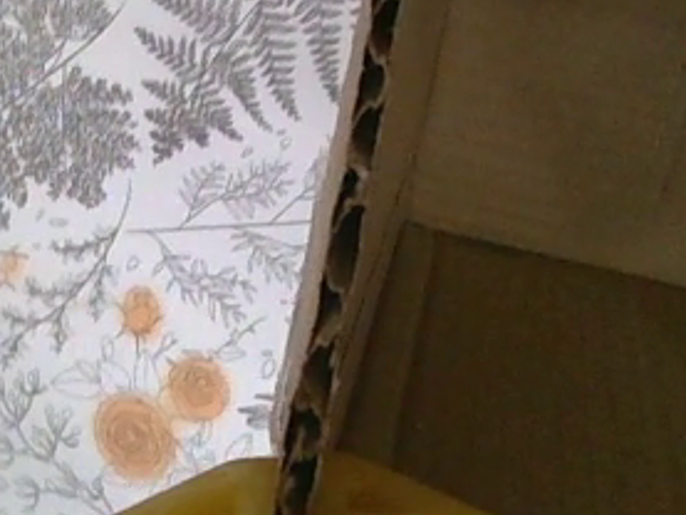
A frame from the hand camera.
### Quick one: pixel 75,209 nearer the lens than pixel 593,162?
Nope.

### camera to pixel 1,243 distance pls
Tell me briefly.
Approximately 41.9 centimeters.

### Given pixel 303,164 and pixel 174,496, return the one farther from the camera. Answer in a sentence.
It would be pixel 303,164.

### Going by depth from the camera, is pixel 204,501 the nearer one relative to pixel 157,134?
Yep.

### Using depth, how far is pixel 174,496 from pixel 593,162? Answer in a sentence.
My estimate is 20.4 centimeters.

